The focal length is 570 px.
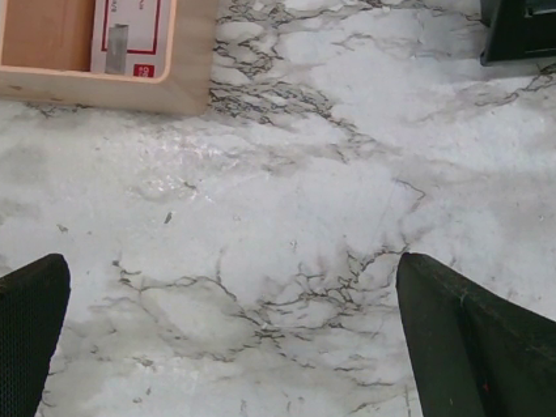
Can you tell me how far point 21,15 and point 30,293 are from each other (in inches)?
5.31

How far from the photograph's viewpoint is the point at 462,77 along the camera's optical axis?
0.280m

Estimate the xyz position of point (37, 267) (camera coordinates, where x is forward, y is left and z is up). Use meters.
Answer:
(0.129, 0.055, -0.014)

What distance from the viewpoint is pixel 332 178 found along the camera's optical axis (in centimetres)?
28.4

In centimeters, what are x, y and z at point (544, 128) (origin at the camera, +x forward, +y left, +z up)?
(28.0, -13.1, 3.9)

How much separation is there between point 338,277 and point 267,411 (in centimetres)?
7.7

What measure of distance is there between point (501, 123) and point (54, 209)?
229 millimetres

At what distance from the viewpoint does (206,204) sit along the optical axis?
28.6 centimetres

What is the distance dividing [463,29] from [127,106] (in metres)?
0.168

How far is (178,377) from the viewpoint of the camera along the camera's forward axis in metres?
0.290

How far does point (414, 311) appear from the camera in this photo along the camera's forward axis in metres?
0.137

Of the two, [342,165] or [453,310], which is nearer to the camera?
[453,310]

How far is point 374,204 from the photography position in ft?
0.931

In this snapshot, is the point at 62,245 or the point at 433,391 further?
the point at 62,245

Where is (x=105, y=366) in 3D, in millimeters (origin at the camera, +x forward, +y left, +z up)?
(291, 89, -81)

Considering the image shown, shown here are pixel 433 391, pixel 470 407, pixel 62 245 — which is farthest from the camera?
pixel 62 245

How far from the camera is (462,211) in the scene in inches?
11.12

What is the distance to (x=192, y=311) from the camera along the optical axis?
0.288 metres

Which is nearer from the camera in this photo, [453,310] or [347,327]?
[453,310]

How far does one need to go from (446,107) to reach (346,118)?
0.050 meters

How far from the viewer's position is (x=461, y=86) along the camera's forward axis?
0.281 metres

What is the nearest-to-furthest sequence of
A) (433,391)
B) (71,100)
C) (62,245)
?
(433,391)
(71,100)
(62,245)

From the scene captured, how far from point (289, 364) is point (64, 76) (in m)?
0.174
